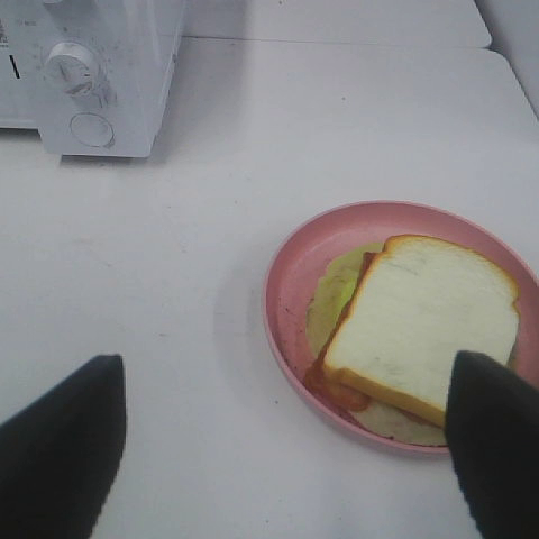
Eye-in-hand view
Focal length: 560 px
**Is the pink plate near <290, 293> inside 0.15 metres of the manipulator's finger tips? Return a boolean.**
False

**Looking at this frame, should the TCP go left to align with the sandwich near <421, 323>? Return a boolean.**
False

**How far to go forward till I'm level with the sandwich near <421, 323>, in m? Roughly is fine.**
About 0.22 metres

